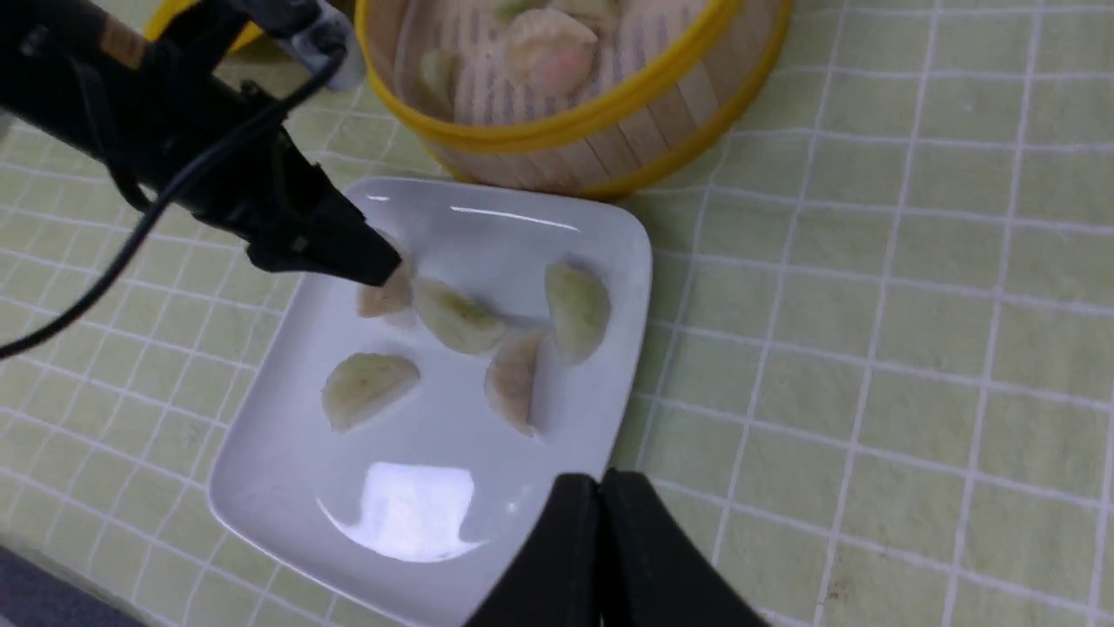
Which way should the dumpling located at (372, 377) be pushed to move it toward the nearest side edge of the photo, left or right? Left
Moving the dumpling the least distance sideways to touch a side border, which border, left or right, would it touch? Left
